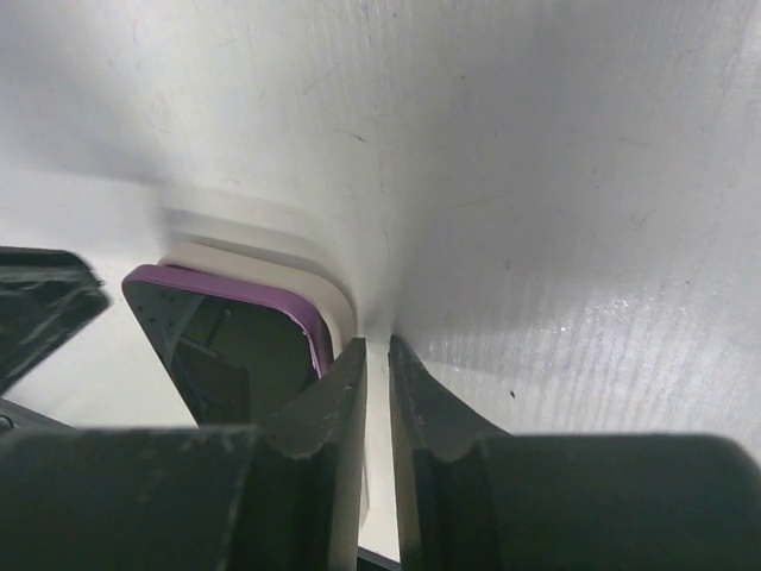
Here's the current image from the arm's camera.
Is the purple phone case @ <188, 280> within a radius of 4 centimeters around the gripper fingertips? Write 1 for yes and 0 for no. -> 0
